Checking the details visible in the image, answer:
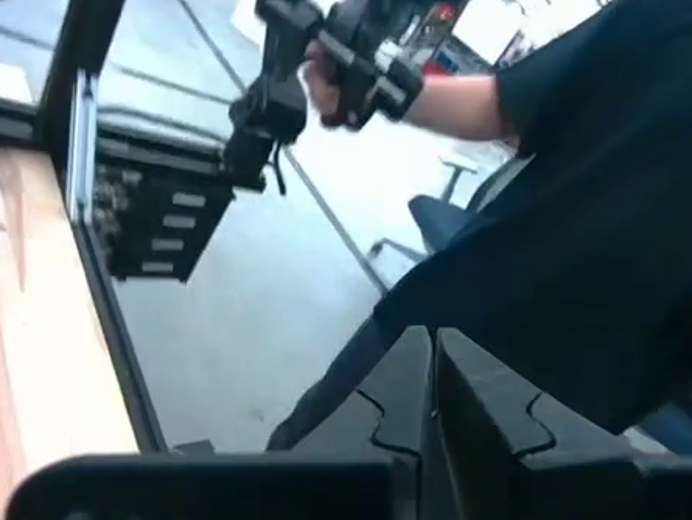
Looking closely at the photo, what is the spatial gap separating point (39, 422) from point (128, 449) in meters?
0.06

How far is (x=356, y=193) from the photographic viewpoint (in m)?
3.16

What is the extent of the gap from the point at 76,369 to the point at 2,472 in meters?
0.09

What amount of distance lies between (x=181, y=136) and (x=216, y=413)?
0.98 meters

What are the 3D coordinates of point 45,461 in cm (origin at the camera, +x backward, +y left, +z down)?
(-35.5, 20.2, 13.6)

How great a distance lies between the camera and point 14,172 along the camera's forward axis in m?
0.55

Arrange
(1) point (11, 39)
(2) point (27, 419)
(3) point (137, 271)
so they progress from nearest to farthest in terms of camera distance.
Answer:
(2) point (27, 419), (3) point (137, 271), (1) point (11, 39)

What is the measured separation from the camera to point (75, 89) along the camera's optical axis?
54.1 cm

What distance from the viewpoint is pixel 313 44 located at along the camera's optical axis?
523mm

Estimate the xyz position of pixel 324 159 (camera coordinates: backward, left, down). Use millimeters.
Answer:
(-3288, 131, -649)

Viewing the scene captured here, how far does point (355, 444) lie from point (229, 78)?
3.60 metres

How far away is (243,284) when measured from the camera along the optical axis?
1.97m

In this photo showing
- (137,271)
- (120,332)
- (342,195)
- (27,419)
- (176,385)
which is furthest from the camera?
(342,195)

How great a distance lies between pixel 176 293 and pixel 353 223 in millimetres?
1293

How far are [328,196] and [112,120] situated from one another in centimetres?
226.5

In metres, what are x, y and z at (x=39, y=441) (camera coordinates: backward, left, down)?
(-0.362, 0.210, 0.125)

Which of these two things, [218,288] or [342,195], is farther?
[342,195]

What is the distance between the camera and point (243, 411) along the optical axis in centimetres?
153.6

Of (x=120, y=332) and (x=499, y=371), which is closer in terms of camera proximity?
(x=499, y=371)

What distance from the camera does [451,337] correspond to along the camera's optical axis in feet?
0.32

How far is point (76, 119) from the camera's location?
1.779ft

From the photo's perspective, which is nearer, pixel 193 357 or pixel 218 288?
pixel 193 357

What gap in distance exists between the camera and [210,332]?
170.2 centimetres
